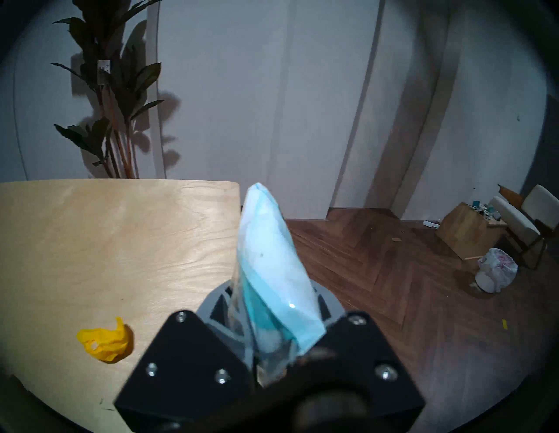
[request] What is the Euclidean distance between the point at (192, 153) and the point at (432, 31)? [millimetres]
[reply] 2081 millimetres.
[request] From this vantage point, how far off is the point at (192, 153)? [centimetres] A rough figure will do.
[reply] 151 centimetres.
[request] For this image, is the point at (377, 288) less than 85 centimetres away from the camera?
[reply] No.
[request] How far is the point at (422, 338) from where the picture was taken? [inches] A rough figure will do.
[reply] 37 inches.
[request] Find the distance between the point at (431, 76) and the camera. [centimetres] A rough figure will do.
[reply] 143 centimetres.
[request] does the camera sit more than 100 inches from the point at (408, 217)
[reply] No.
